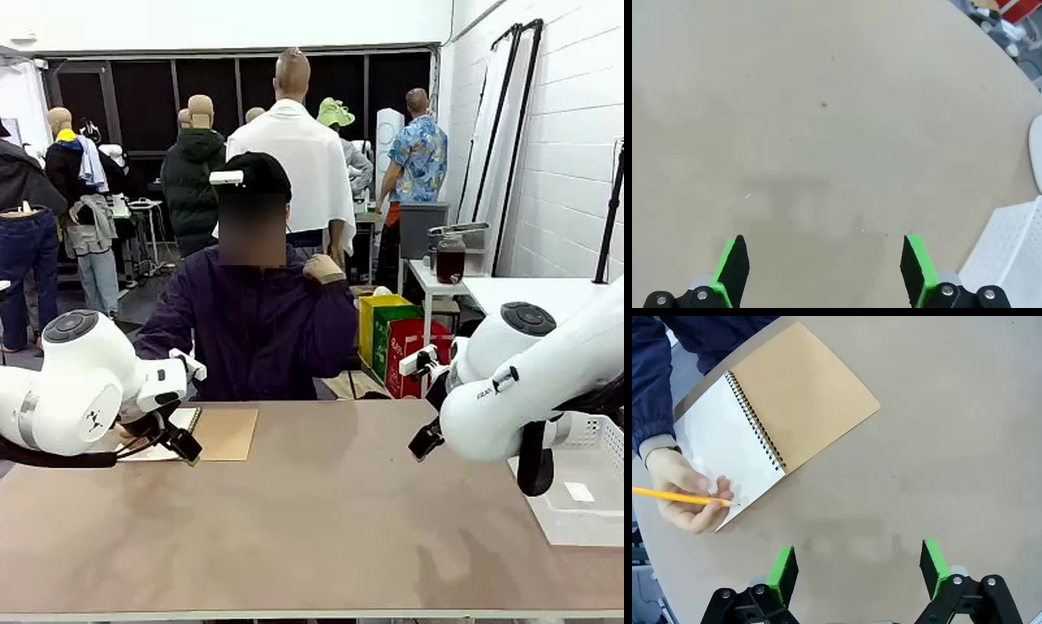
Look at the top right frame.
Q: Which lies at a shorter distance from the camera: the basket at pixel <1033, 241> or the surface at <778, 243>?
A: The surface at <778, 243>.
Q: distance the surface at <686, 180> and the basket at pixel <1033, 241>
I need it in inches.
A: 15.7 in.
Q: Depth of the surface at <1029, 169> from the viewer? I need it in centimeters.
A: 31.2 cm.
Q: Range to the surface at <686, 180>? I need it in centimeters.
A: 22.6 cm.
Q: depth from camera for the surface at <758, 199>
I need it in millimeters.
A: 237 mm.
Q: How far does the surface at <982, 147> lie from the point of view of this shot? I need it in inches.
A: 11.7 in.
